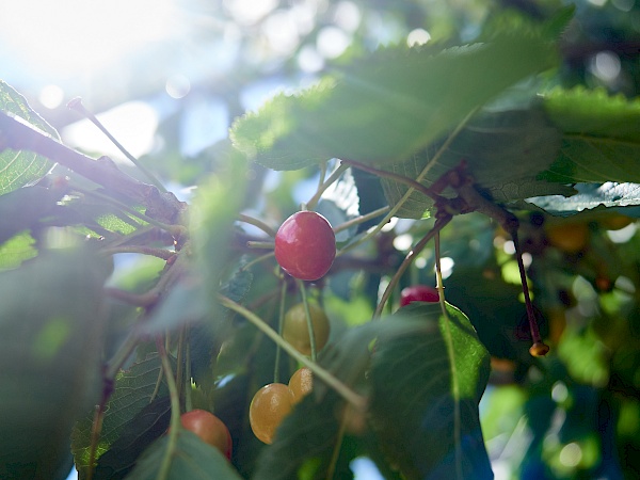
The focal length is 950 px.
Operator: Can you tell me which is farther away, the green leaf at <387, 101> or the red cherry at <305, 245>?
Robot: the red cherry
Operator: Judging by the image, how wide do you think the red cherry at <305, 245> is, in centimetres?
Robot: 1.8 cm
